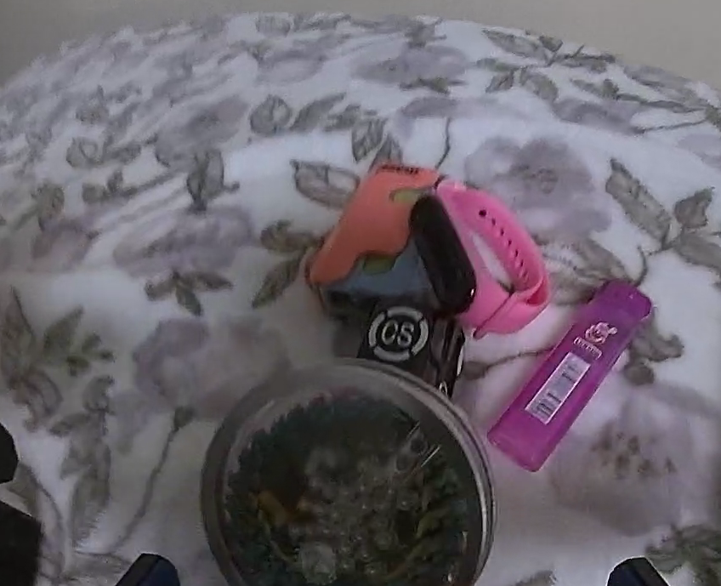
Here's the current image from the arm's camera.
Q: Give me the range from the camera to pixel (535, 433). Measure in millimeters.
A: About 144 mm.
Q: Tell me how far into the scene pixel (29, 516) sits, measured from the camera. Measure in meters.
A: About 0.150 m.
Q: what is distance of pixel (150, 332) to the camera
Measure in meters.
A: About 0.205 m.
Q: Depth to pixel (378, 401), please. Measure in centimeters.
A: About 11.4 cm.
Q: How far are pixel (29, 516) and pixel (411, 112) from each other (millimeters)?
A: About 267 mm.
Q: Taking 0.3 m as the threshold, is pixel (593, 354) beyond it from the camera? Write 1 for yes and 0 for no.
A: 0
